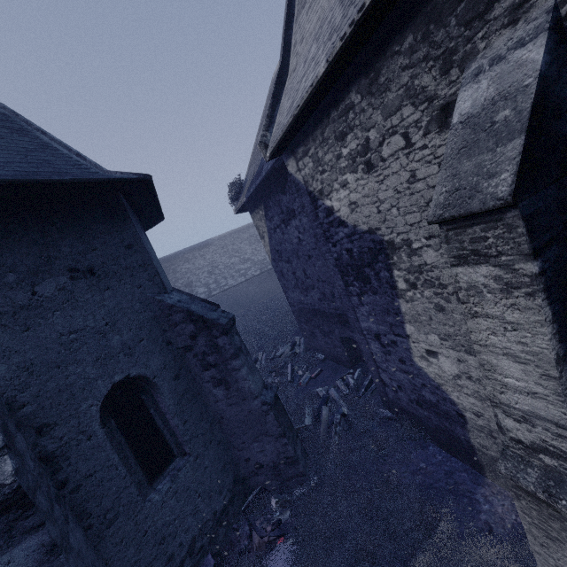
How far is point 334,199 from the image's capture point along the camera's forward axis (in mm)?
5344

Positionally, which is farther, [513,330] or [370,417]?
[370,417]

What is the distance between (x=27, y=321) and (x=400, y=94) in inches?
224

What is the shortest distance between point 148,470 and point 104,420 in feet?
3.85

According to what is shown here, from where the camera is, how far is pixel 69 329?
433cm

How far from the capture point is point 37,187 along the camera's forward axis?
425cm

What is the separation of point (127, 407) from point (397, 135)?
5.83 meters

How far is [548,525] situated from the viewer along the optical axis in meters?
2.59

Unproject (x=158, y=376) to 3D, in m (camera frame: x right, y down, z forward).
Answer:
(-2.31, 1.73, 5.23)

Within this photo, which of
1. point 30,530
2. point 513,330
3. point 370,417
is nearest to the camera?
point 513,330

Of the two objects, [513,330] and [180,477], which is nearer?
[513,330]

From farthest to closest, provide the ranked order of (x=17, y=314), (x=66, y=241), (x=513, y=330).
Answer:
(x=66, y=241), (x=17, y=314), (x=513, y=330)

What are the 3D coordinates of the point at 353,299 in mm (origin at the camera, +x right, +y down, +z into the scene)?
(1549, 345, 6316)

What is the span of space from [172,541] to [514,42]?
7556 millimetres

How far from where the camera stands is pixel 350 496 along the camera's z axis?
17.6 ft

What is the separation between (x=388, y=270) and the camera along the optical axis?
4.85 meters

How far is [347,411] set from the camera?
24.3ft

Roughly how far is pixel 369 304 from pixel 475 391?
7.37ft

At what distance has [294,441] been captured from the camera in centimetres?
620

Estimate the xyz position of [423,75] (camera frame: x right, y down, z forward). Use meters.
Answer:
(1.49, -2.20, 3.00)

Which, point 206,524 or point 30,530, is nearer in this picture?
point 30,530

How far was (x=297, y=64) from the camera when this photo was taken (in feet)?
18.1

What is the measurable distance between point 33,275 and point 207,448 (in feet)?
14.1
